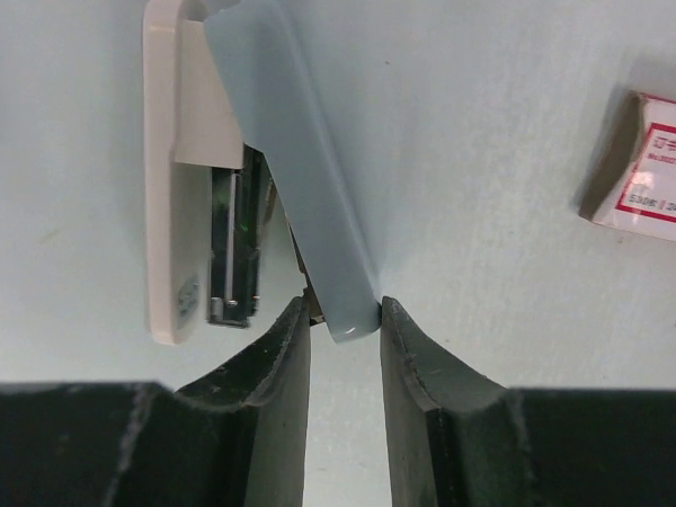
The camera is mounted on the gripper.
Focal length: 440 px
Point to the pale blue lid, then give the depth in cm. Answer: (x=290, y=156), 12.4 centimetres
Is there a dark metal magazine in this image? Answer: Yes.
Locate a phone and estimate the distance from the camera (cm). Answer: I can't answer that: there isn't a phone in the photo.
